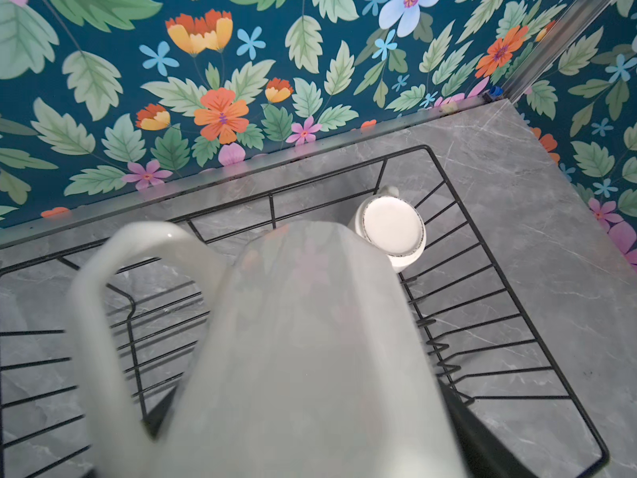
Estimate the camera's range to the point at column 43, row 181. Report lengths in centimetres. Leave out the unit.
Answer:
31.6
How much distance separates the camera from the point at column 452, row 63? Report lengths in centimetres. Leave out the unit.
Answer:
45.0
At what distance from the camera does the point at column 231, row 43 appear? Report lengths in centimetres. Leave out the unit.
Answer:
27.9
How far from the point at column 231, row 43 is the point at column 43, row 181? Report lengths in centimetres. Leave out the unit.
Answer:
27.3
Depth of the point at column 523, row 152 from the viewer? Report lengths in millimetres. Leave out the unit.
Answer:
513
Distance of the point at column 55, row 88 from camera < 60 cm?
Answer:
Yes
